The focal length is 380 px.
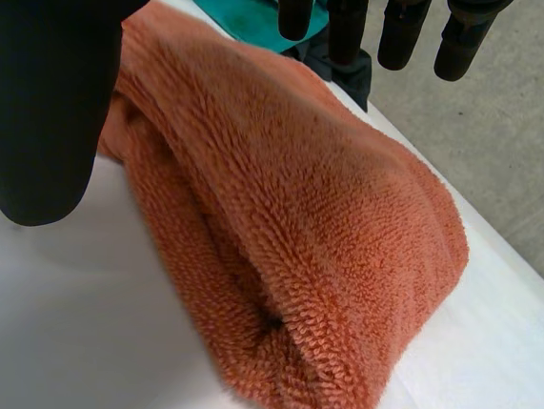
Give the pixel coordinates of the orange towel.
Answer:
[308, 236]

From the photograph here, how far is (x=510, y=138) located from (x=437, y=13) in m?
0.291

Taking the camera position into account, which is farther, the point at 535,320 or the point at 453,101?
the point at 453,101

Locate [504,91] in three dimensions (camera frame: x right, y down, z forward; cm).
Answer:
(39.8, -19.4, 62.8)

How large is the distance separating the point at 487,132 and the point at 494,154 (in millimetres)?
43

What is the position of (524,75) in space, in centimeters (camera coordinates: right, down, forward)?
(42.0, -21.4, 60.8)

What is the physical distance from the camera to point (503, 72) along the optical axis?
0.630 metres

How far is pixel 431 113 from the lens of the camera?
713 mm

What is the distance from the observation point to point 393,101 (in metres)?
0.768

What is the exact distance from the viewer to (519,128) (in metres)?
0.609

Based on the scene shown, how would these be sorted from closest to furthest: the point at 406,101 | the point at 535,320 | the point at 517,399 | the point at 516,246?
the point at 517,399, the point at 535,320, the point at 516,246, the point at 406,101

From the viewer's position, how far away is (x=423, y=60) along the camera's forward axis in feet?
2.397

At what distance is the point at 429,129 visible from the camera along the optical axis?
0.713 m

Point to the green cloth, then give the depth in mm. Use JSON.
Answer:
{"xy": [232, 3], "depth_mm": 434}

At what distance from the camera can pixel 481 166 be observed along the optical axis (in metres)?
0.645

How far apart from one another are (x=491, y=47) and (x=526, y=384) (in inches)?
23.94

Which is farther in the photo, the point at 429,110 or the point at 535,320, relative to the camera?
the point at 429,110

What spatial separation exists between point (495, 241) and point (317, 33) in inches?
16.17

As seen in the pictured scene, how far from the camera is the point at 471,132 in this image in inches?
26.02
